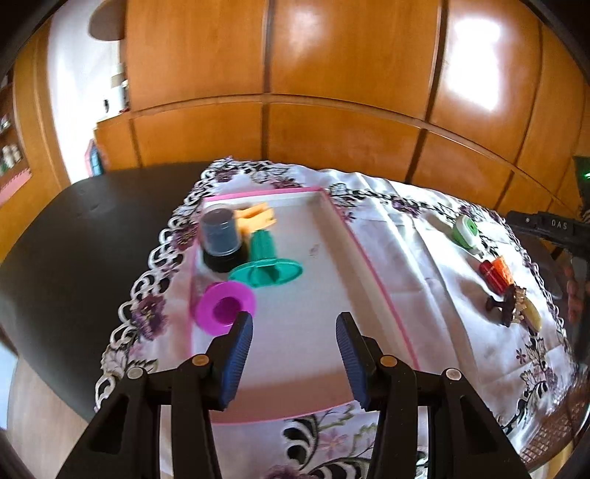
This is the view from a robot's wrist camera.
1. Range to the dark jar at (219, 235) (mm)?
About 233 millimeters
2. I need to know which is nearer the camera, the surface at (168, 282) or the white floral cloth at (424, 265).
The surface at (168, 282)
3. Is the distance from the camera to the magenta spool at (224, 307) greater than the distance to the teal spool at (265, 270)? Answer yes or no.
No
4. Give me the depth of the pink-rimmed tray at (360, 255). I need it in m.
About 0.259 meters
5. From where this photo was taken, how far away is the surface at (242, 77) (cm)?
About 37.9 centimeters
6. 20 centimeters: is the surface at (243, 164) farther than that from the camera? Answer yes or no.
Yes
